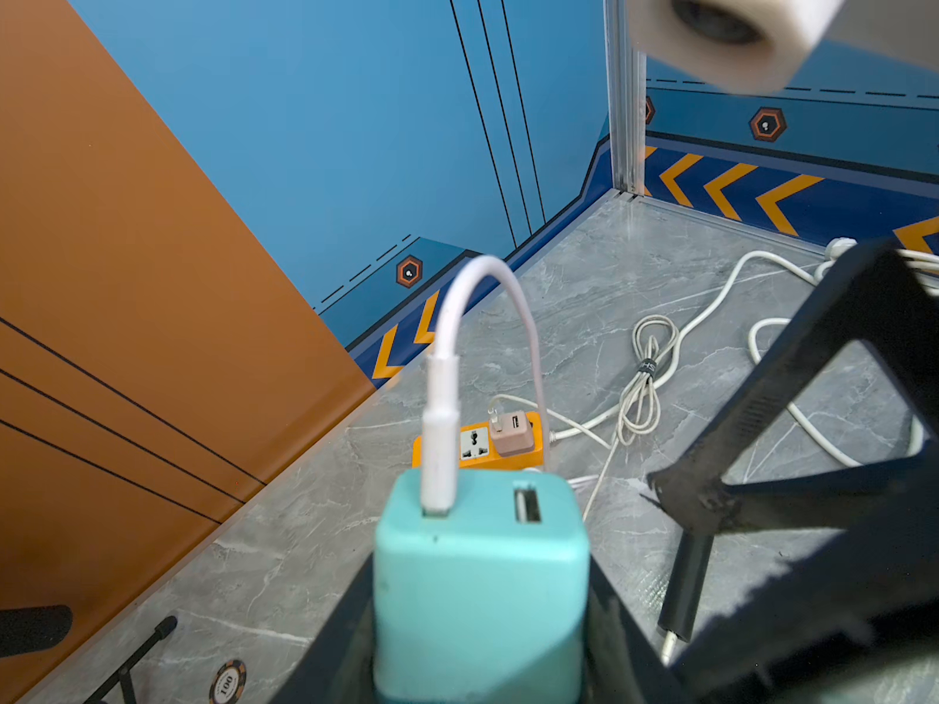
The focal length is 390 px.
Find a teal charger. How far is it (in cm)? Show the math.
Location: (479, 599)
Edge pixels: (374, 586), (587, 586)
Apparent size = 587 - 374 = 213 px
Actual size ~ 3.8 cm
Depth = focal length * actual size / apparent size = 390 * 3.8 / 213 = 7.0 cm
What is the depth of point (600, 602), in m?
0.077
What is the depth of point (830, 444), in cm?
37.3
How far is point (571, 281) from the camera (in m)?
0.618
